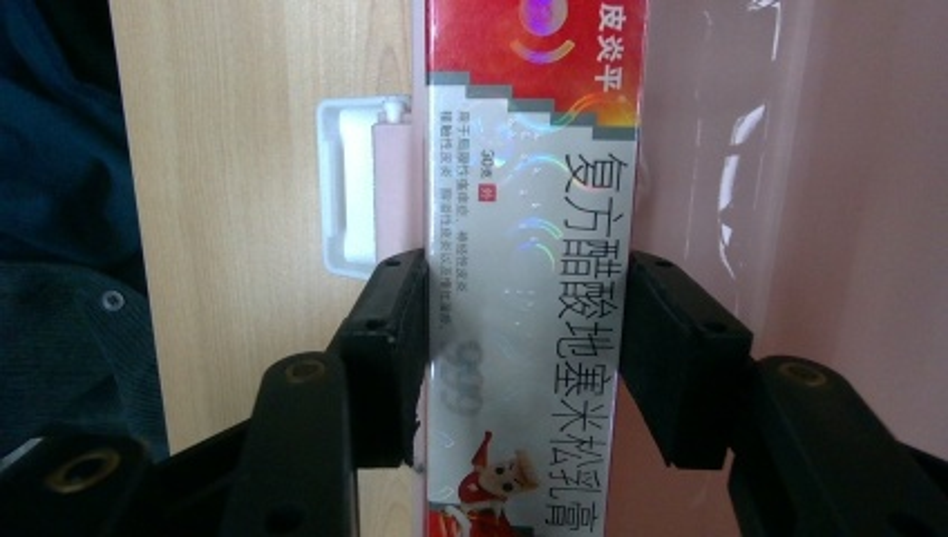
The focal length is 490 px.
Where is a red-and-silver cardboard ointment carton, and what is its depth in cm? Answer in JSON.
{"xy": [531, 61], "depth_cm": 8.7}
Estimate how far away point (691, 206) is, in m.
0.226
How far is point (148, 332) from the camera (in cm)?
29.3
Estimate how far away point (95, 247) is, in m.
0.280
